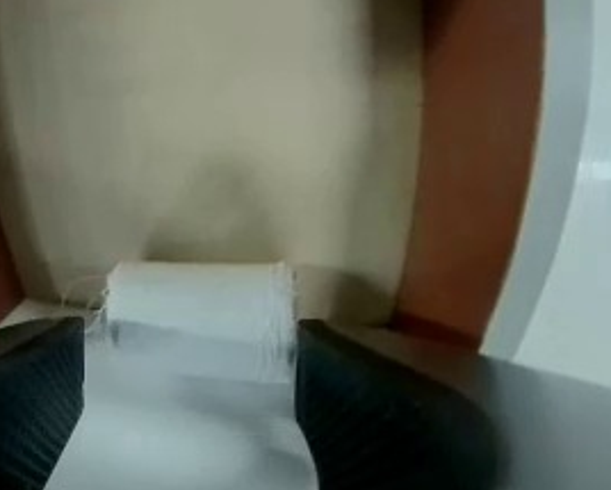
Operator: What is the distance between the camera and the small white roll located at (x=197, y=324)? (Unit: centimetres) Roughly is fine. Number only.
Robot: 9
Operator: What is the distance between the camera and the surface at (x=119, y=199)? (Unit: centimetres) Roughly is fine. Number only.
Robot: 11
Operator: What is the distance between the camera and the open drawer located at (x=197, y=19)? (Unit: centimetres) Roughly is fine. Number only.
Robot: 8
Operator: What is the distance between the camera and the surface at (x=92, y=183)? (Unit: centimetres) Roughly is fine. Number only.
Robot: 10
